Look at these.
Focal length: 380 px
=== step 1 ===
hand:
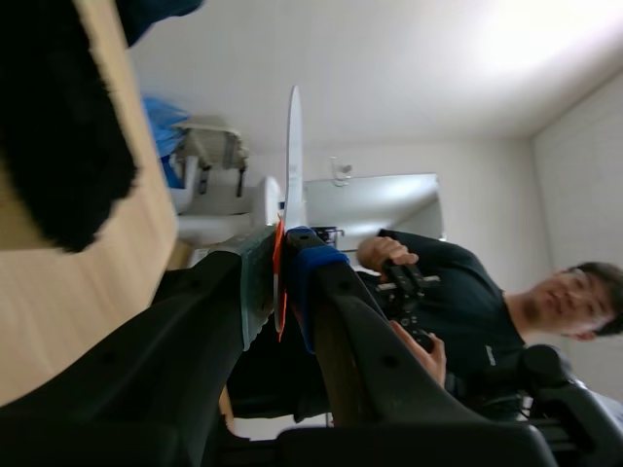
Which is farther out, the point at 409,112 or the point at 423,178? the point at 423,178
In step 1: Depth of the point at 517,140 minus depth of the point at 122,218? 1.91 metres
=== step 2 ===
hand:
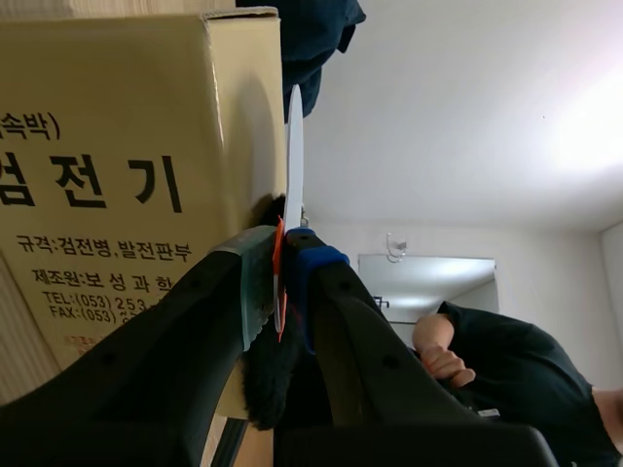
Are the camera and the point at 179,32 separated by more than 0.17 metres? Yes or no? no
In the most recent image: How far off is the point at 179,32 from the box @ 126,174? 0.05 metres
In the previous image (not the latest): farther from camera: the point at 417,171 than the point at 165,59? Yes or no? yes
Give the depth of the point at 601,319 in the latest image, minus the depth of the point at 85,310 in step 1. 1.80 metres
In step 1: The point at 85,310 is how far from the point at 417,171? 2.26 metres
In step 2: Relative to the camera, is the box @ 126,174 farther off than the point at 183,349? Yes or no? yes
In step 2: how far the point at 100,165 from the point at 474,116 1.47 metres
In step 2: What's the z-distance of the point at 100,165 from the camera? 0.13 metres
